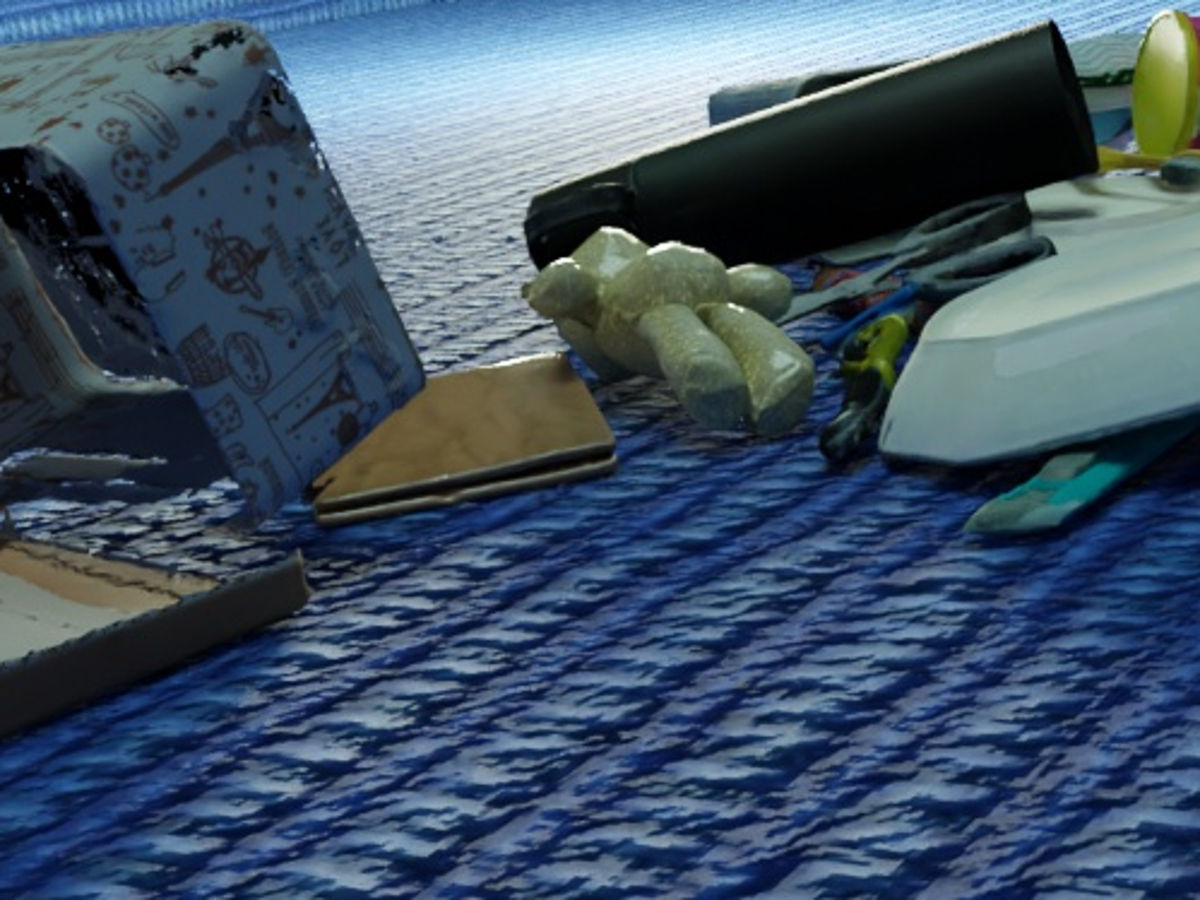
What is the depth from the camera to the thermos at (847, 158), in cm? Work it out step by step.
Edge pixels: (528, 256), (1083, 93)
Real size across the view ~ 24.7 cm
Apparent size = sqrt((1083 - 528)**2 + (256 - 93)**2) = 578 px
Focal length ~ 2210 px
Distance = focal length * real size / apparent size = 2210 * 24.7 / 578 = 94.4 cm
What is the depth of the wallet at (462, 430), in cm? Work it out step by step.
Edge pixels: (309, 492), (613, 436)
Real size across the view ~ 10.7 cm
Apparent size = sqrt((613 - 309)**2 + (492 - 436)**2) = 309 px
Distance = focal length * real size / apparent size = 2210 * 10.7 / 309 = 76.5 cm
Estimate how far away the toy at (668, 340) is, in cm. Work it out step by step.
Edge pixels: (522, 287), (814, 368)
Real size across the view ~ 11.0 cm
Apparent size = sqrt((814 - 522)**2 + (368 - 287)**2) = 303 px
Distance = focal length * real size / apparent size = 2210 * 11.0 / 303 = 80.2 cm
